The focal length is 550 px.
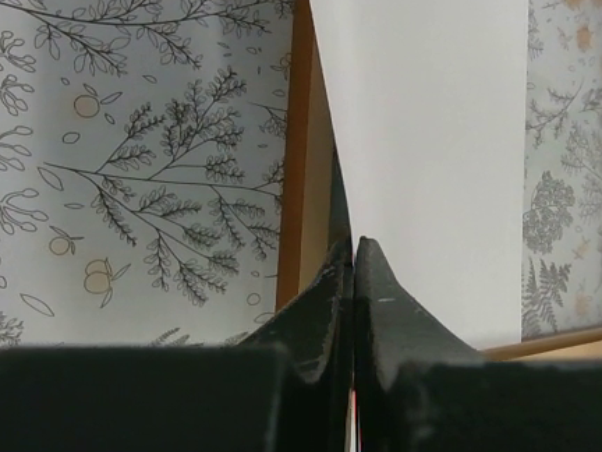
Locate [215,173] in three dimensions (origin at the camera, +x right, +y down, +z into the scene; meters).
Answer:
(-0.038, -0.024, 0.250)

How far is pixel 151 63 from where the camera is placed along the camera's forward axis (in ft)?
0.761

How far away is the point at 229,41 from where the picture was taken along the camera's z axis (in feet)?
0.816

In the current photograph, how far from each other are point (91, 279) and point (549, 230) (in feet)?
1.004

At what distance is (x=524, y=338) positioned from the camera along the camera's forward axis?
371mm

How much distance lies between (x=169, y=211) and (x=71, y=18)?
8.5 centimetres

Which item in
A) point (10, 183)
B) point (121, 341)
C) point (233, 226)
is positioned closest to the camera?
point (10, 183)

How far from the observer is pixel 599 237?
418 mm

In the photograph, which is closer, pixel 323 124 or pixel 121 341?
pixel 121 341

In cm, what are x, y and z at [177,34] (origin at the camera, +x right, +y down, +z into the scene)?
(-5.3, -8.3, 23.6)

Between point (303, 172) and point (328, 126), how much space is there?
0.086 feet

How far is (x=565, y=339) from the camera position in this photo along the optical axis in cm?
39.1

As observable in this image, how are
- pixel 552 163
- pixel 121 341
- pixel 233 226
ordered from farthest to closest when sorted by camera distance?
pixel 552 163 → pixel 233 226 → pixel 121 341

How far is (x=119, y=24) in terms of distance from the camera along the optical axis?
0.224 metres

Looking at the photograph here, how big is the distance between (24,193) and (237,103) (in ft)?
0.308

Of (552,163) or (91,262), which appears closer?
(91,262)

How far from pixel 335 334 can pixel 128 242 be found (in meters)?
0.164

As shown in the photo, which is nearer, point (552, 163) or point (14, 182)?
point (14, 182)

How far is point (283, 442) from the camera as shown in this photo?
41 millimetres

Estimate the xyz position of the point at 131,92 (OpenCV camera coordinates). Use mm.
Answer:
(-69, -55, 229)

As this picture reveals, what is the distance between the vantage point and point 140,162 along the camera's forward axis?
233mm

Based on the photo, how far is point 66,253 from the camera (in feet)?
0.726

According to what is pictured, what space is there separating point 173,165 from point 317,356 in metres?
0.179
